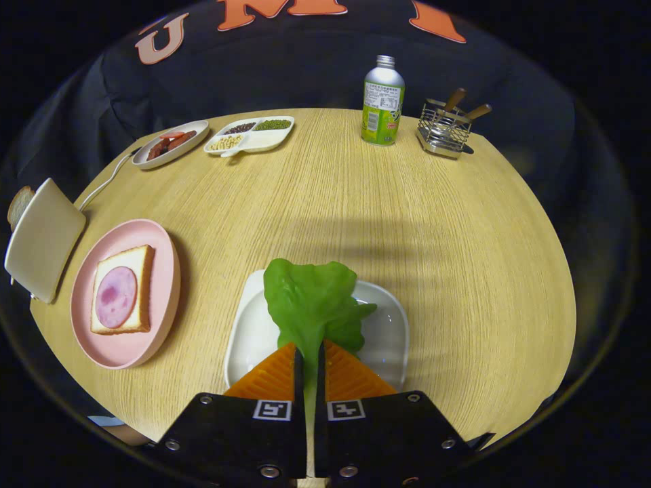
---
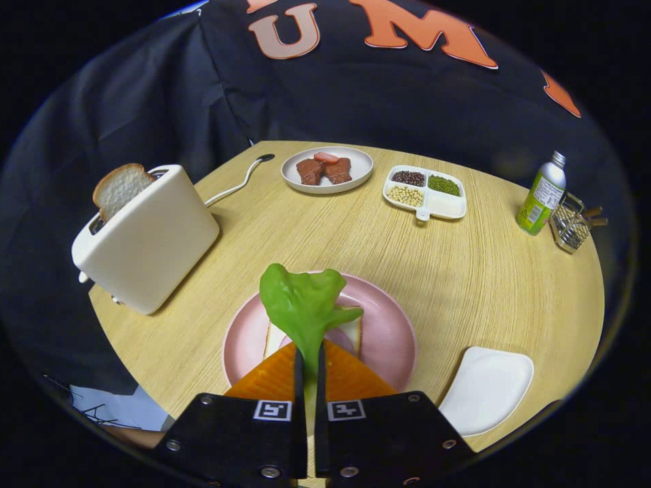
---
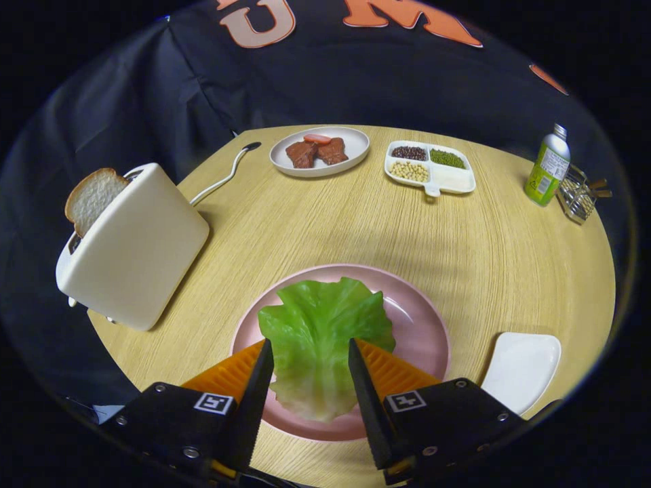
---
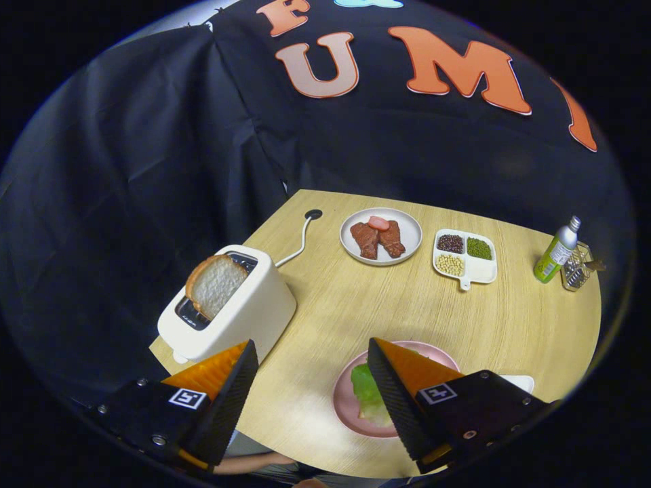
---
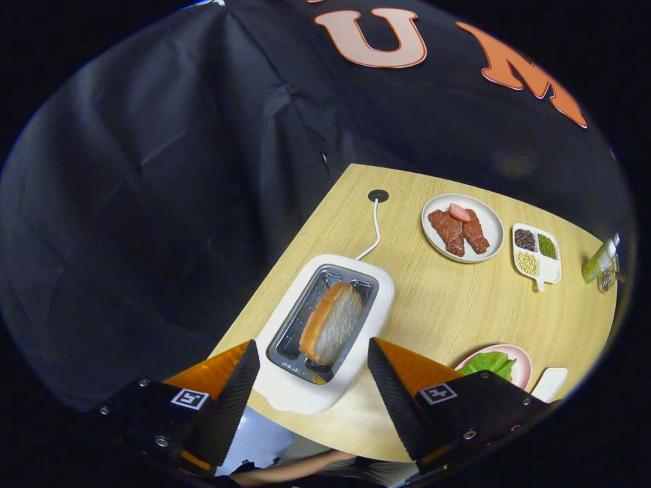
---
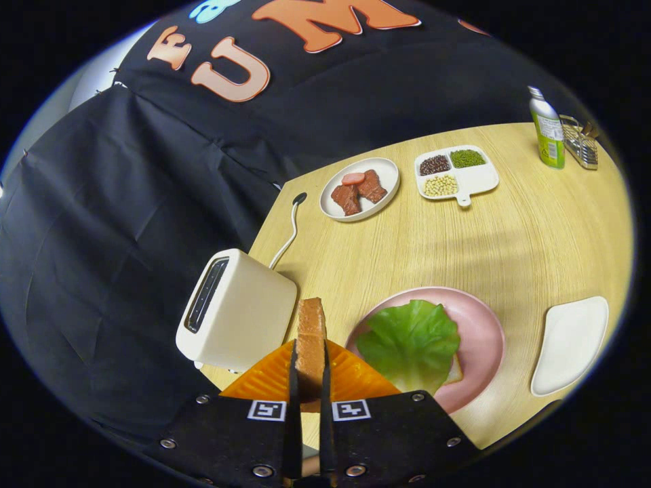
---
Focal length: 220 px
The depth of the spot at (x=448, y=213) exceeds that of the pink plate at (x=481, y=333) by 145 millimeters.
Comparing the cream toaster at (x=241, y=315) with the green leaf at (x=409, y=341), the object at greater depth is the cream toaster.
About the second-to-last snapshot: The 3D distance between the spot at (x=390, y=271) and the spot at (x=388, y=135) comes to 600 millimeters.
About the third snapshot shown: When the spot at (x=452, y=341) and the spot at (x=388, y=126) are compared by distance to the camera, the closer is the spot at (x=452, y=341).
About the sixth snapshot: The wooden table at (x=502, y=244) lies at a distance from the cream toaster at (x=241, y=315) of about 407 millimeters.
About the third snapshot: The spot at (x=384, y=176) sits 363 millimeters from the camera.
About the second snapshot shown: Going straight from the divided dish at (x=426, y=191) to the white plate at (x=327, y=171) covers 216 millimeters.
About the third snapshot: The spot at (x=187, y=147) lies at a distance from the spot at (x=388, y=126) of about 822 millimeters.
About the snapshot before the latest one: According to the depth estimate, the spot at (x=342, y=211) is 580 millimeters from the camera.
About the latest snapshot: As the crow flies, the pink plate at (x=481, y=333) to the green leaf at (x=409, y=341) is 91 millimeters.
